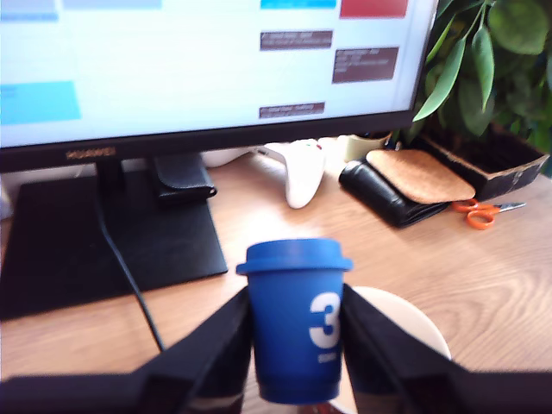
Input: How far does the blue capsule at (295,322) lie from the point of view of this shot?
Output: 0.107 m
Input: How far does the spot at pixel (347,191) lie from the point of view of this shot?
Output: 0.476 m
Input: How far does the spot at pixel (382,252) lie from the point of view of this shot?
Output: 0.395 m
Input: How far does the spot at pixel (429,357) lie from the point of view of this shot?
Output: 0.083 m
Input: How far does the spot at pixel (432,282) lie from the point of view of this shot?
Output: 0.368 m
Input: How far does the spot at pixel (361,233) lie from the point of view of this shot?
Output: 0.416 m
